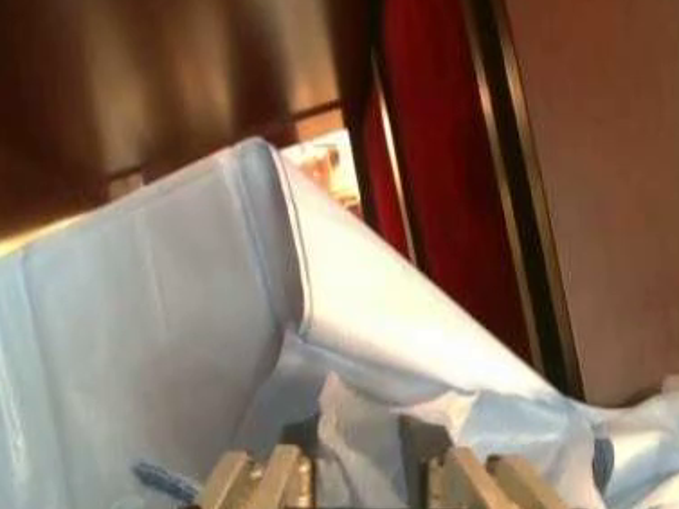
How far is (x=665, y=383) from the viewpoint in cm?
27.9

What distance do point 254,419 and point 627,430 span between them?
162 mm

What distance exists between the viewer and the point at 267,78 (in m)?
1.006

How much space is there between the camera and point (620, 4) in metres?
0.297

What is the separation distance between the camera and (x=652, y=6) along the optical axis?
0.298 meters

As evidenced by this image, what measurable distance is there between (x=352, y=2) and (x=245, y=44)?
15.9 cm

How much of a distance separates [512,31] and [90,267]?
8.51 inches

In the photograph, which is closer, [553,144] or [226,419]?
[226,419]

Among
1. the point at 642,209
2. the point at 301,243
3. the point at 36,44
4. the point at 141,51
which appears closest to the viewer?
the point at 301,243

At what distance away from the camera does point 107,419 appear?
0.255 meters

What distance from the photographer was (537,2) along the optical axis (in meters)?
0.293

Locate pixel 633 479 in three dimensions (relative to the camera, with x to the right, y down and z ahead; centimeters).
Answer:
(12.8, 7.3, 25.6)

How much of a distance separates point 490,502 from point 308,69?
0.917 m

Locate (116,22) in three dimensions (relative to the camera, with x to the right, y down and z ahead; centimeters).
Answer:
(-26.2, -20.5, 68.5)

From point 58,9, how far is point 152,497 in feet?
1.691

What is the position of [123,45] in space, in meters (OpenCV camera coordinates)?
(-0.276, -0.201, 0.745)

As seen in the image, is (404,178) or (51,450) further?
(404,178)

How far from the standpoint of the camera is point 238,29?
2.625ft

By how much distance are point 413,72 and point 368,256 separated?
0.441m

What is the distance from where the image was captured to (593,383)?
27.9 centimetres

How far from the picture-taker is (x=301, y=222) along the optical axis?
0.794 feet

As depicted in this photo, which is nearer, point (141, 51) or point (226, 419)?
point (226, 419)

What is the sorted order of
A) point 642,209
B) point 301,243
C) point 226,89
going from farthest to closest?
1. point 226,89
2. point 642,209
3. point 301,243
